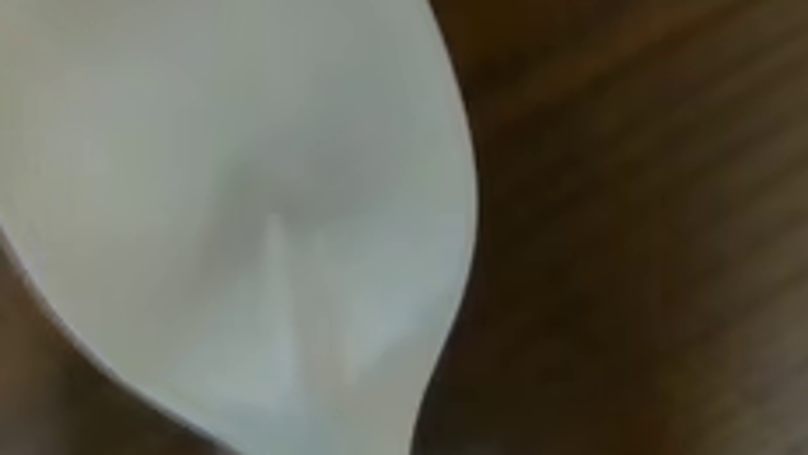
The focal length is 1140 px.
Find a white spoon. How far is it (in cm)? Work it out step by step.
Location: (183, 50)
Opposite edges: (101, 359), (475, 193)
Size in the image = √((475 − 101)² + (359 − 193)²) = 409 px
True size ≈ 3.3 cm
Distance = focal length × true size ÷ size in the image = 1140 × 3.3 ÷ 409 = 9.2 cm
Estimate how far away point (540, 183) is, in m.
0.097
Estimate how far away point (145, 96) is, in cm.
8.8
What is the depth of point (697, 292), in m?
0.099
